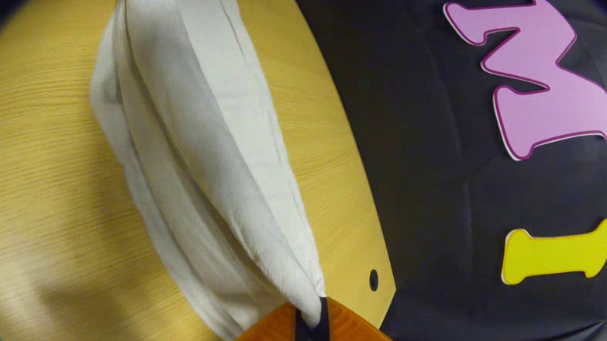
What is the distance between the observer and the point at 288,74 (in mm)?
443

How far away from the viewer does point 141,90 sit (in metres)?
0.152

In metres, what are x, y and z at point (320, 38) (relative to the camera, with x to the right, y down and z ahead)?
(0.044, -0.422, 0.606)

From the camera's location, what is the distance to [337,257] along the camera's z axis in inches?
15.55

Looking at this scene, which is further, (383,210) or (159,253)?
(383,210)

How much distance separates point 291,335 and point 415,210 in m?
0.555

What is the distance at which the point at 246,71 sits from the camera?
334mm

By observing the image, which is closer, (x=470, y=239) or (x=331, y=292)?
(x=331, y=292)

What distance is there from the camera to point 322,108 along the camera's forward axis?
515 mm

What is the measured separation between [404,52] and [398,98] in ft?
0.410

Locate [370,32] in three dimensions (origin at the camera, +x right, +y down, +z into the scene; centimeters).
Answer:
(15.7, -38.4, 50.5)

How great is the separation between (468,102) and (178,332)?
59.7 cm

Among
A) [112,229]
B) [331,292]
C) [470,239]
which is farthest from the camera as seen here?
[470,239]

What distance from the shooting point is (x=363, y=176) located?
1.985ft

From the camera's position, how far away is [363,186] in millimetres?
592

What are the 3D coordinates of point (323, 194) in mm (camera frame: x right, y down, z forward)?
(34, 46, 415)

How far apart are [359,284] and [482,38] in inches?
24.51

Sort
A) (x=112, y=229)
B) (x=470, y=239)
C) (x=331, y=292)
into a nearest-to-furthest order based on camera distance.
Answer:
(x=112, y=229) < (x=331, y=292) < (x=470, y=239)

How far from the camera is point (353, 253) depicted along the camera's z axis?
17.79 inches

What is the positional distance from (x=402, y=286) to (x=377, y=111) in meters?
0.580

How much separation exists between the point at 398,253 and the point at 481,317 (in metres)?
0.373

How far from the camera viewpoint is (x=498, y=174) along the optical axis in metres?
0.398

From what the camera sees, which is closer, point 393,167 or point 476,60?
point 476,60
